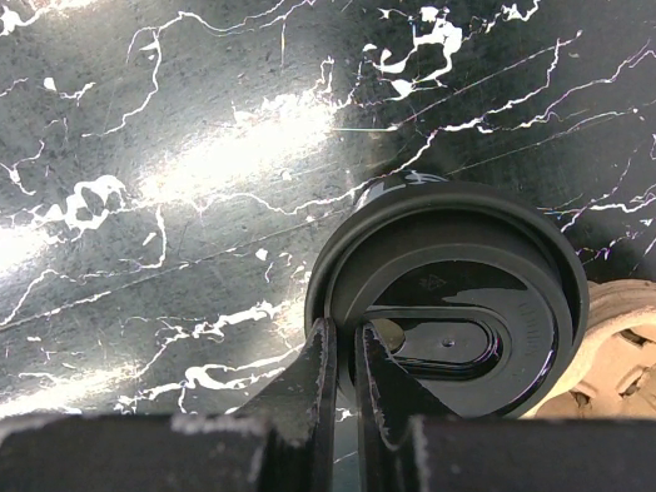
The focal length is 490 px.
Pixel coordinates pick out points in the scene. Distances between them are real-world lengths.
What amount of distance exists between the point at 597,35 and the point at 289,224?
0.176m

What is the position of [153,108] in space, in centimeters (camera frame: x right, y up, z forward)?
(-8.8, 7.0, 25.4)

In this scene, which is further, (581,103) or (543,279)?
(581,103)

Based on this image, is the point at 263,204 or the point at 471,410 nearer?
the point at 471,410

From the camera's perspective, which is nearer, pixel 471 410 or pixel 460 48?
pixel 471 410

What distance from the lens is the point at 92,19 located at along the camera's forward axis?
9.46 inches

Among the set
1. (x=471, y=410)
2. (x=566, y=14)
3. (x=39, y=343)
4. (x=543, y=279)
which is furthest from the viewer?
(x=39, y=343)

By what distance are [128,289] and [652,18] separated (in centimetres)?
30.9

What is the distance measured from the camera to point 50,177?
10.81 inches

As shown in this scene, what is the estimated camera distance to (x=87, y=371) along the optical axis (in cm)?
32.8

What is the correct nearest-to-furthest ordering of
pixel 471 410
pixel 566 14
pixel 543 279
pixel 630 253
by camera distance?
1. pixel 543 279
2. pixel 471 410
3. pixel 566 14
4. pixel 630 253

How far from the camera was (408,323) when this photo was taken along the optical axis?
0.140 meters

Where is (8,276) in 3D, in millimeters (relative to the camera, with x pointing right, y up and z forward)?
(-193, -18, 303)

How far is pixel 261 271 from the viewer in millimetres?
287

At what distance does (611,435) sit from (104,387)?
1.166 feet

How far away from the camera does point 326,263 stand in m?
0.145

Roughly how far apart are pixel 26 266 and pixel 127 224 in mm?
73

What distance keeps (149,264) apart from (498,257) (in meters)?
0.222

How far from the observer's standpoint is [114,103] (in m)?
0.255

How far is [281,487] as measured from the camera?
51 millimetres

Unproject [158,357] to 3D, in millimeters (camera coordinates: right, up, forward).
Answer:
(-109, -72, 318)

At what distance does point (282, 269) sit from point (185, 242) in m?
0.057

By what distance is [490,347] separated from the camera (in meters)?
0.144
